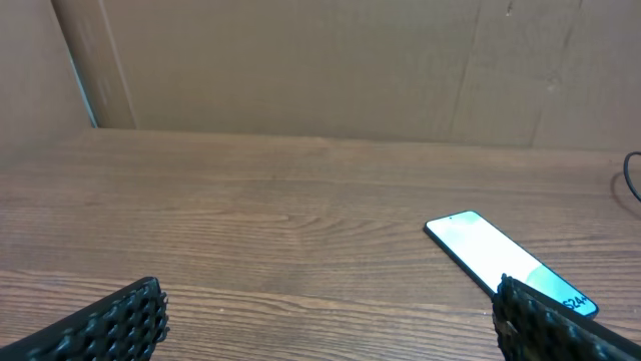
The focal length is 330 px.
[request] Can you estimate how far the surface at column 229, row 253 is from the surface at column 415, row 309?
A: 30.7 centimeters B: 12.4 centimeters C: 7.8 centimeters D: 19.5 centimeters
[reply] D
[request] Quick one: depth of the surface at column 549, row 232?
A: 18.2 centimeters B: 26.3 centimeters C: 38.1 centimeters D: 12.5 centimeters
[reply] C
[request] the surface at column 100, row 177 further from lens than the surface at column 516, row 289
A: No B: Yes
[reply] B
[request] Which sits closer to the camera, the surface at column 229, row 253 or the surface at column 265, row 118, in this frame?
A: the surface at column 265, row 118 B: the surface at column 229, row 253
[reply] B
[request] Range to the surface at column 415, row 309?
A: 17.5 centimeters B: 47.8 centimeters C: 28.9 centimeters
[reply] C
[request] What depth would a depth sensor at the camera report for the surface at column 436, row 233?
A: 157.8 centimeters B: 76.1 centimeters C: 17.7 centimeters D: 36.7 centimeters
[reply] D
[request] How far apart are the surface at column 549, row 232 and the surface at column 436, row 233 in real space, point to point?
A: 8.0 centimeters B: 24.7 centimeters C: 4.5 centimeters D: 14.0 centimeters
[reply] D
